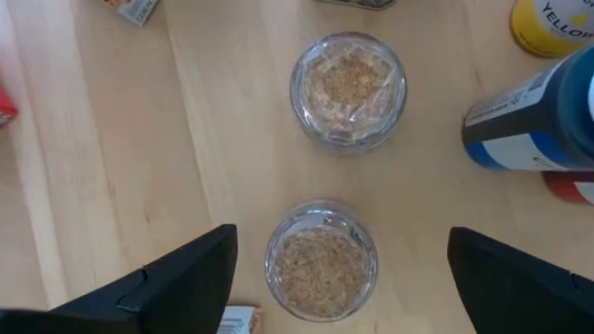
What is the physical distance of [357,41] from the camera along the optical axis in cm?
11.9

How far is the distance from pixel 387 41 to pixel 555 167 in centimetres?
9.3

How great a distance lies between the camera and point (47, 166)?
0.619 feet

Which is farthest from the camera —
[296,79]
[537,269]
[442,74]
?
[442,74]

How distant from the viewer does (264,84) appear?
0.177 metres

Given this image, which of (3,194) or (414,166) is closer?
(414,166)

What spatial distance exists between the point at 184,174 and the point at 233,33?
0.240 feet

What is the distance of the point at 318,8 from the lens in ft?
0.575

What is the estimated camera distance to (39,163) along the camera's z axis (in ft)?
0.621

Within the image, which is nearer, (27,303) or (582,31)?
(582,31)

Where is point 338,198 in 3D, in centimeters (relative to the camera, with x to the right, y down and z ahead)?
(2.0, 1.5, 17.2)

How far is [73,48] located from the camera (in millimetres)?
189

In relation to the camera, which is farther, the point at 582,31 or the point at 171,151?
the point at 171,151

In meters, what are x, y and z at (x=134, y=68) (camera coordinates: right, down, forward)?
(-0.082, -0.050, 0.185)

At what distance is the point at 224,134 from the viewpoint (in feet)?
0.587

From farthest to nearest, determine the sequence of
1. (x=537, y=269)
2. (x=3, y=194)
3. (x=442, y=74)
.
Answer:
(x=3, y=194) → (x=442, y=74) → (x=537, y=269)

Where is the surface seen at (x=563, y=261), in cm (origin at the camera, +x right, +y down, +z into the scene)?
(12.4, 4.4, 16.1)

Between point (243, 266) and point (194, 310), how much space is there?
101 mm

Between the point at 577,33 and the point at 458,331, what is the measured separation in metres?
0.136

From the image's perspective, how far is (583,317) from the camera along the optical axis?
0.189 feet

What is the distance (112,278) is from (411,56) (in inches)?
7.26

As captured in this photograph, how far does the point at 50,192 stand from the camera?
188 mm

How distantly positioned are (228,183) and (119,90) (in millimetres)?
73
